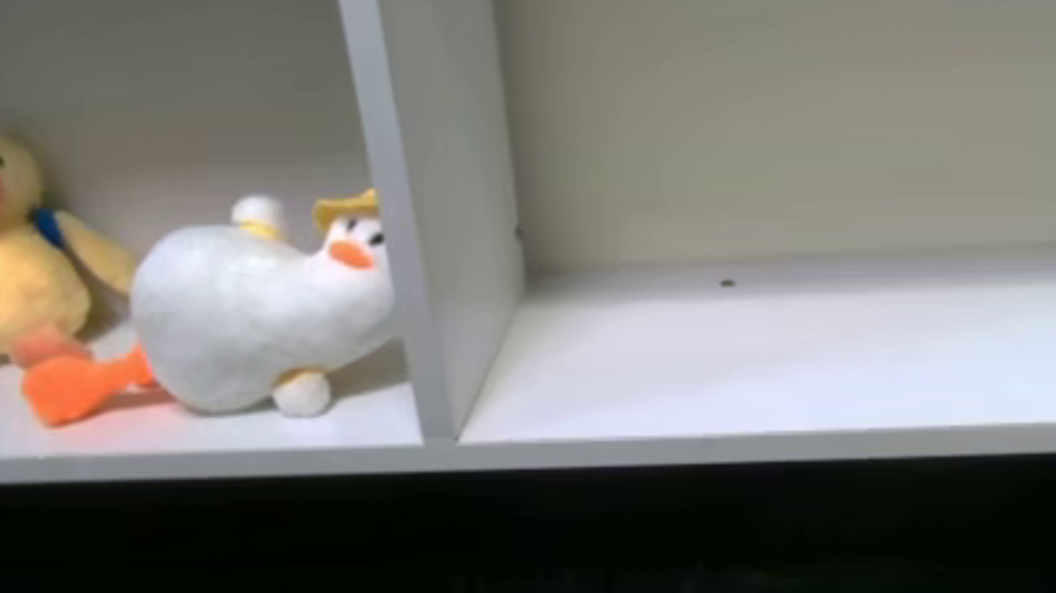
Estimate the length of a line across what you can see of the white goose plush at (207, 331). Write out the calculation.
Physical span ≈ 7.5 cm
Edge pixels: (203, 228), (211, 410)
Apparent span = √((211 - 203)² + (410 - 228)²) = 182 px
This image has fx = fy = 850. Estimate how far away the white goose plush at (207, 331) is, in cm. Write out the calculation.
Distance = focal length · physical span / apparent span = 850 · 7.5 / 182 = 35.0 cm
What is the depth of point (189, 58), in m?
0.42
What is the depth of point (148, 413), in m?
0.36
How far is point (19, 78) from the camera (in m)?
0.43
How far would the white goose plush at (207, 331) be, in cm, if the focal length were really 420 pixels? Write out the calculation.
Distance = focal length · physical span / apparent span = 420 · 7.5 / 182 = 17.3 cm
